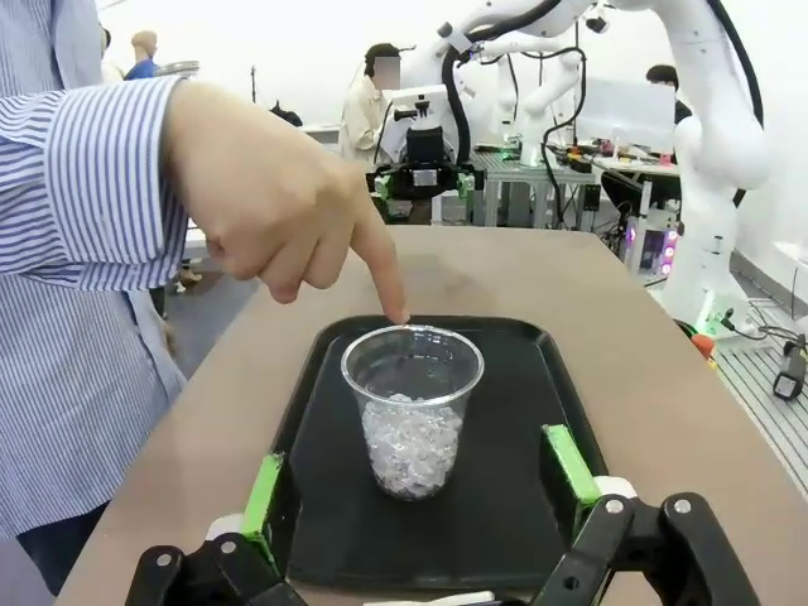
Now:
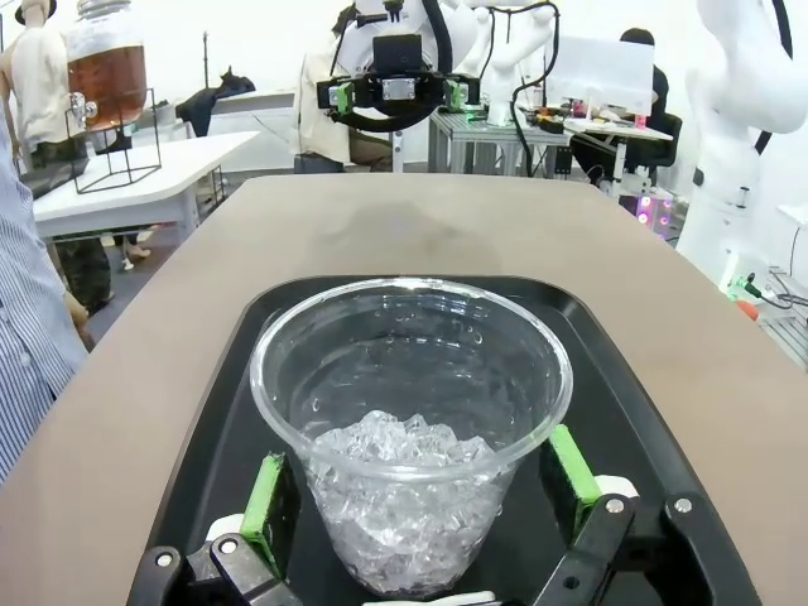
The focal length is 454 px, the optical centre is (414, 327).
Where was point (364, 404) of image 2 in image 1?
[392, 389]
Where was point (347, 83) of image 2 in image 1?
[388, 177]
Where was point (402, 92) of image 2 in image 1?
[427, 180]
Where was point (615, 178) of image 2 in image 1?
[641, 214]
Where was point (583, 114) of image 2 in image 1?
[611, 153]
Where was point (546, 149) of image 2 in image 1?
[577, 186]
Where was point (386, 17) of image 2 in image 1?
[417, 113]
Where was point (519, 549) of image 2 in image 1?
[478, 482]
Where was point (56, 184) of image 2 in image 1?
hidden
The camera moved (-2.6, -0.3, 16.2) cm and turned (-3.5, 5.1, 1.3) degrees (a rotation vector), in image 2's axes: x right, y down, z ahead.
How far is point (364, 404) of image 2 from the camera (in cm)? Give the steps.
Match in image 1: (392, 389)
Lens distortion: small
Without the rotation = (392, 389) rotated by (3.5, -5.1, -1.3) degrees = (353, 362)
Disparity in y = 362 − 404 = -42 px
Pixels from centre = 362 − 327 = 35 px
Depth = (focal length × move down − pixels from centre × move ahead) ÷ disparity = (454 × (-0.3) − 35 × 16.2) ÷ (-42) = (-136.2 − 567) ÷ (-42) = -703.2 ÷ (-42) = 16.7 cm
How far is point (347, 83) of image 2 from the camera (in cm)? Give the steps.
Match in image 1: (388, 177)
Lens distortion: too large to triangulate
Estimated depth ≈ 35.9 cm
